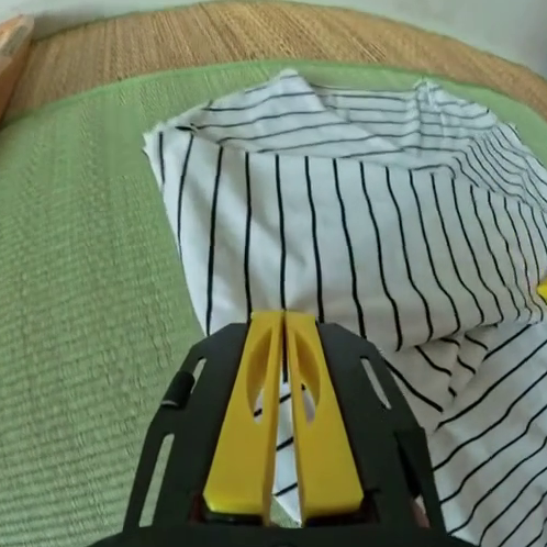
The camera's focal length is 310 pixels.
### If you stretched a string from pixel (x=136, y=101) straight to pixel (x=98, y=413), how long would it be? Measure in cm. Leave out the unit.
35.7

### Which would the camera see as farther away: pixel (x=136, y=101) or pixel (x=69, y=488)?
pixel (x=136, y=101)

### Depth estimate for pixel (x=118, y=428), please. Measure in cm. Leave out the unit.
18.7

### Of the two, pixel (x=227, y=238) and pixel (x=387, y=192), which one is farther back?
pixel (x=387, y=192)

